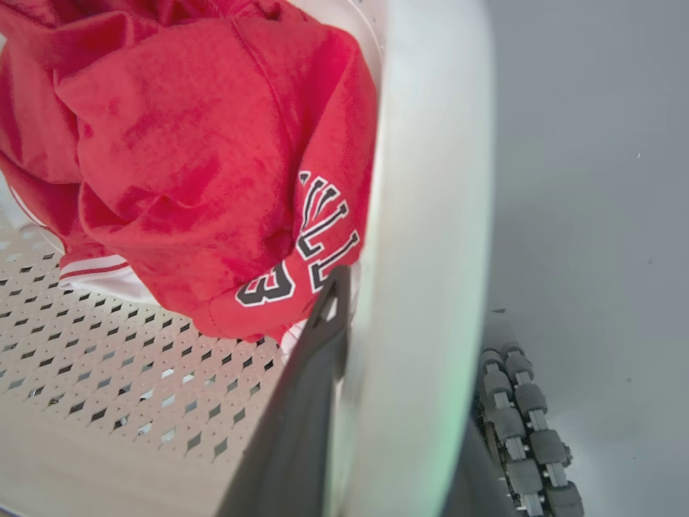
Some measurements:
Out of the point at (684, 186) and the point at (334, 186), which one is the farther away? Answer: the point at (684, 186)
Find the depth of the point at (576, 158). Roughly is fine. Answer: 29 cm
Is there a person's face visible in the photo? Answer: No, there isn't.
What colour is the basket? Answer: White or off-white.
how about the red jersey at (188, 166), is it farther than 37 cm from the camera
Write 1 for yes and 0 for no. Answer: 0
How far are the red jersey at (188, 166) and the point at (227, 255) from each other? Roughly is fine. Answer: 4 cm
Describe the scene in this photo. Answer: A red garment with black and white lettering lies crumpled in a white plastic basket with small holes in it. A dark gripper is at the basket's rim, with one finger inside. Outside the basket is a plain grey surface, with part of a grey wheel or track made of rollers near the bottom.
